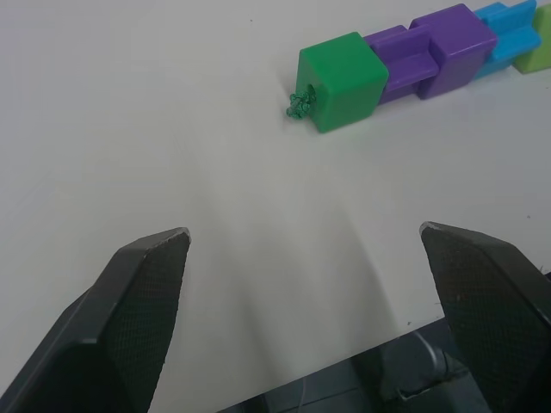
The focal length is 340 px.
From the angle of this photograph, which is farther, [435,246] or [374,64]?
[374,64]

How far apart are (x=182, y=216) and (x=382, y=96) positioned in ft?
0.376

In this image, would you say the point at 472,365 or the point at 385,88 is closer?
the point at 472,365

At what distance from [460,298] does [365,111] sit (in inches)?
4.36

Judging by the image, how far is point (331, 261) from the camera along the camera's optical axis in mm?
144

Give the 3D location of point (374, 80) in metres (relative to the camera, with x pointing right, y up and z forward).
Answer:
(0.043, 0.055, 0.147)

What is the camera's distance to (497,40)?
15.6 centimetres

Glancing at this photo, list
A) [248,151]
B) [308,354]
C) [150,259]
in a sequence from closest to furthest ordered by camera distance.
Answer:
1. [150,259]
2. [308,354]
3. [248,151]

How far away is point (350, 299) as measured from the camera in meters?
0.138

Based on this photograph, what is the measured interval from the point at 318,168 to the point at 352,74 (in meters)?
0.044

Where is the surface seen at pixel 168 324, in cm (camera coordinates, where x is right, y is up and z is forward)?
(-2.6, -2.9, 8.2)

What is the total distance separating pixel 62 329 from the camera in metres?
0.058

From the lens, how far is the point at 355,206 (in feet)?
0.508

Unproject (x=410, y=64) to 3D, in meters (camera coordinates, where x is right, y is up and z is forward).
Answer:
(0.065, 0.068, 0.163)

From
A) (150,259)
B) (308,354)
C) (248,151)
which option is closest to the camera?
(150,259)

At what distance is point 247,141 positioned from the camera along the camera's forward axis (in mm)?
169

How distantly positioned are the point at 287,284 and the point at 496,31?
166 mm

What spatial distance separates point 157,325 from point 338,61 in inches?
5.12

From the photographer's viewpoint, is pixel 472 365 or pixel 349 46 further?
pixel 349 46

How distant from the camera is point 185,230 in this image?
0.102 m

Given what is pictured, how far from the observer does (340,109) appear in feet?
0.514

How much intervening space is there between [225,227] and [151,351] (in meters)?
0.083

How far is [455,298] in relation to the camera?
3.22 inches
